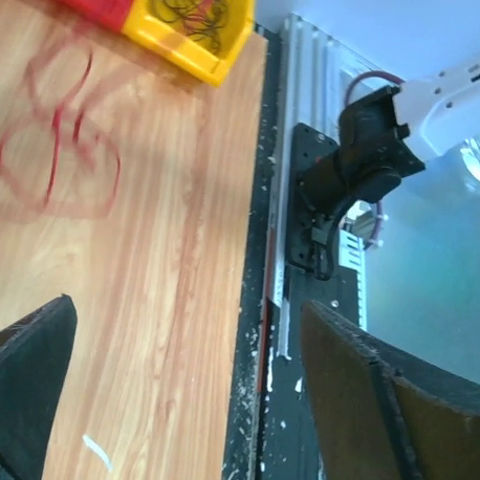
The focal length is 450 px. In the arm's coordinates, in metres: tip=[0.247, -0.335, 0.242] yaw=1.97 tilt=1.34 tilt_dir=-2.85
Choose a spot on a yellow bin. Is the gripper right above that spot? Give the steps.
Yellow bin: pixel (167, 41)
Spot straight below the gripper: (59, 392)
Gap right in the image ≈ 0.059 m
Gap up in the image ≈ 0.354 m
Image right, in the arm's axes = (cos(yaw), sin(yaw)) = (cos(1.97), sin(1.97)) = (-0.389, 0.921)
Image up, in the arm's axes = (-sin(yaw), cos(yaw)) = (-0.921, -0.389)
Move = gap right × image right + gap up × image up = 0.059 × (-0.389, 0.921) + 0.354 × (-0.921, -0.389) = (-0.349, -0.083) m
Goal = tip + move = (0.247, -0.335) + (-0.349, -0.083) = (-0.102, -0.418) m
Length of the move = √((-0.349)² + (-0.083)²) = 0.359 m
Lined up (within 0.02 m)? 0.359 ≥ 0.02, so no
